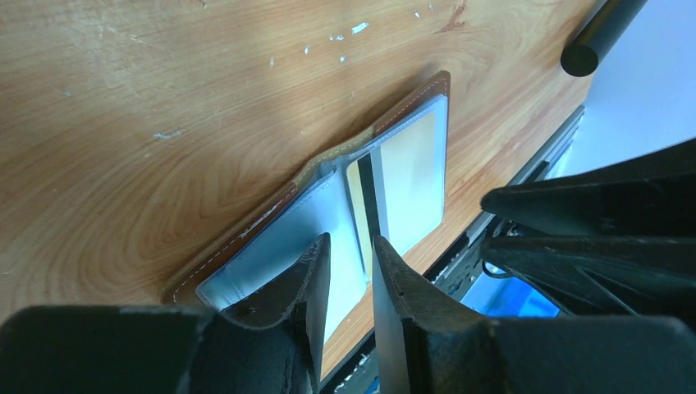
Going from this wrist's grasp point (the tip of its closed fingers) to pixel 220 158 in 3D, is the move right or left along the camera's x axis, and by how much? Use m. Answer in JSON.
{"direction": "left", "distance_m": 0.040}

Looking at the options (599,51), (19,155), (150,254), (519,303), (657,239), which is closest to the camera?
(19,155)

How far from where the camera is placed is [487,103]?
261mm

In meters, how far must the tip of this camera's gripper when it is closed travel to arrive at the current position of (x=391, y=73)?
0.077

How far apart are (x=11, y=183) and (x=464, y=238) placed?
1.203ft

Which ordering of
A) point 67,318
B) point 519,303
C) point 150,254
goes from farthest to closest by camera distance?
point 519,303, point 150,254, point 67,318

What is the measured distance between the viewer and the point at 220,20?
9.2 centimetres

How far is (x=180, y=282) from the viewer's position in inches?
4.48

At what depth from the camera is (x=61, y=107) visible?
0.075 m

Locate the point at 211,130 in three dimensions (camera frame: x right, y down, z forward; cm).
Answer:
(-4.2, -2.0, 10.3)

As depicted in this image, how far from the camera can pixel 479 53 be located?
21.8cm

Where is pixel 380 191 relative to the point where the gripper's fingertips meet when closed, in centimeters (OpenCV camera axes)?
(1.4, -2.2, 1.8)

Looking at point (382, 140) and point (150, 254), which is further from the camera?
point (382, 140)

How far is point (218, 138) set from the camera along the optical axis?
0.347 ft

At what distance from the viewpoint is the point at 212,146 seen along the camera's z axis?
0.345 ft

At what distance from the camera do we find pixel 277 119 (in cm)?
12.0

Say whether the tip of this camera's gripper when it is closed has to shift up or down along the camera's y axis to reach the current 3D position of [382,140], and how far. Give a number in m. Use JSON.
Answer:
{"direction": "up", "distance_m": 0.043}

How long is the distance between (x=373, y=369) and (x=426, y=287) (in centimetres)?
25.3

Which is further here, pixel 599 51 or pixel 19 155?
pixel 599 51

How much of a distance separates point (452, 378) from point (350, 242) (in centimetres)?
12.4

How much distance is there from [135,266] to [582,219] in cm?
18.0

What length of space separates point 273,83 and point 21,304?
8.7cm

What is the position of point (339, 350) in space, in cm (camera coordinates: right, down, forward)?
(-1.0, 10.1, 23.8)

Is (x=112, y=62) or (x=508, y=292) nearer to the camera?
(x=112, y=62)

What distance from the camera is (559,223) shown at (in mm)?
169

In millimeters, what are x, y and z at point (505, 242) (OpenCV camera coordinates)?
(62, 17, 146)

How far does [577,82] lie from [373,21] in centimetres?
48.1
